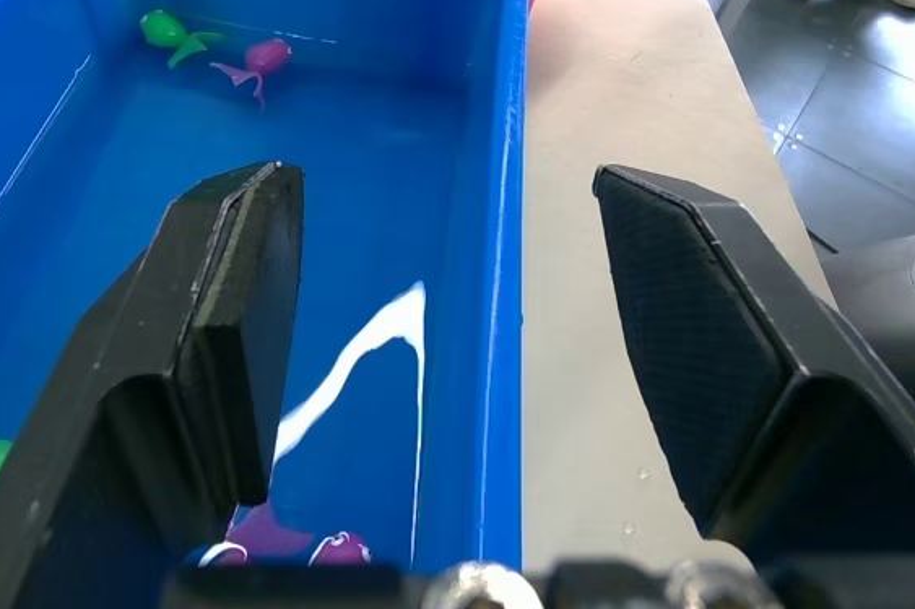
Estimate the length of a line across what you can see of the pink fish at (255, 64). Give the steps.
Actual span ~ 2.8 cm
Endpoints: (237, 85), (278, 39)
Apparent span = sqrt((278 - 237)**2 + (85 - 39)**2) = 62 px
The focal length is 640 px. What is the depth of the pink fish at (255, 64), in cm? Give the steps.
Depth = focal length * actual span / apparent span = 640 * 2.8 / 62 = 28.9 cm
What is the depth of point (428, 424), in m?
0.20
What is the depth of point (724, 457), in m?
0.06
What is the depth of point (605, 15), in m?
0.40
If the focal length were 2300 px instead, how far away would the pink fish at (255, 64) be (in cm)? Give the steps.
Depth = focal length * actual span / apparent span = 2300 * 2.8 / 62 = 103.9 cm
